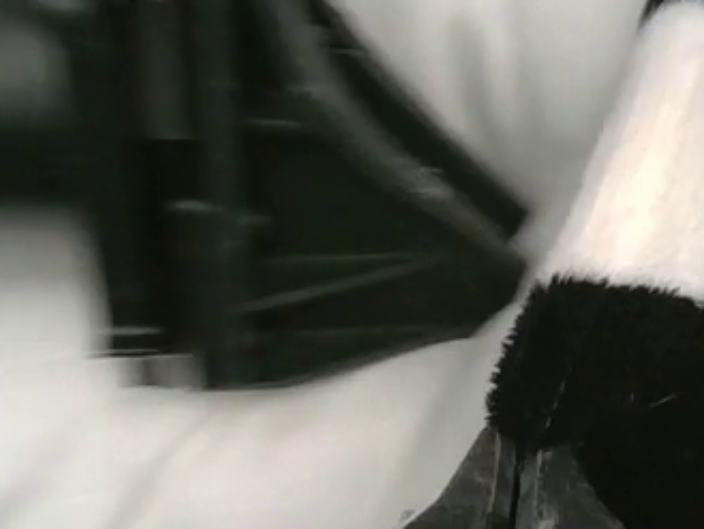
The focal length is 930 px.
The estimated depth of the surface at column 392, row 465 from the camera is 206 mm.
The surface at column 54, row 414 and the surface at column 364, row 290 sit about 73 mm from each other.
The camera sees the surface at column 364, row 290 at a depth of 195 mm.
Seen from the camera, the surface at column 54, row 414 lies at a depth of 215 mm.
From where the picture was taken, the surface at column 58, row 213 is about 191 mm away.
